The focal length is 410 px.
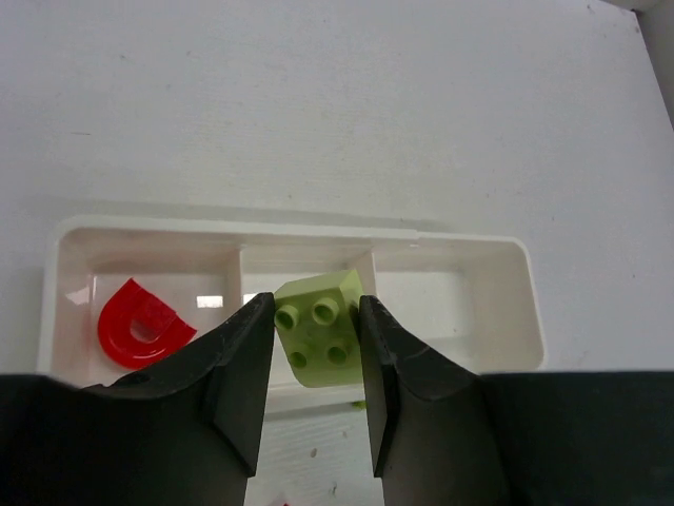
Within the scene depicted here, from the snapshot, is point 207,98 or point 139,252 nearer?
point 139,252

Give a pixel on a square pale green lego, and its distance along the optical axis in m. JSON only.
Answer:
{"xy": [318, 336], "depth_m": 0.149}

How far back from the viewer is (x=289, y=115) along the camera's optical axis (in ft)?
1.055

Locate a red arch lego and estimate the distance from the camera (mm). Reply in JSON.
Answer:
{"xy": [118, 329], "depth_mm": 222}

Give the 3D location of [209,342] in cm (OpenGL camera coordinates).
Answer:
(-3.1, -2.0, -9.8)

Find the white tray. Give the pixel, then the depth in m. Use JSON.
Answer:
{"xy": [534, 317], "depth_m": 0.293}

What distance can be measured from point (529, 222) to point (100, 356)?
0.372m

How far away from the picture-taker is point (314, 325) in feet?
0.486

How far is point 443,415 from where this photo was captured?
0.046 metres

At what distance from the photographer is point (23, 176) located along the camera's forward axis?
240 millimetres

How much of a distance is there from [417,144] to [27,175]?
288 millimetres

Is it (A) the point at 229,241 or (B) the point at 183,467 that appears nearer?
(B) the point at 183,467

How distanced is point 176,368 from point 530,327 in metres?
0.275

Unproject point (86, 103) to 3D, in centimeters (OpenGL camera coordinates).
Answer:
(-16.4, 10.0, -26.4)

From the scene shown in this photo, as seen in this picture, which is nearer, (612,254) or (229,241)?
(229,241)

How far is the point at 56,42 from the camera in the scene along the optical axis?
0.872ft

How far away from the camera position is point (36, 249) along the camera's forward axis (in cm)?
23.4

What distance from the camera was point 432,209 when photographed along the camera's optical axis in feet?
1.165

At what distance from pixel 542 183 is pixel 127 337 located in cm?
39.8

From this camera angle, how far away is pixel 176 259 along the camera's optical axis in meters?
0.246
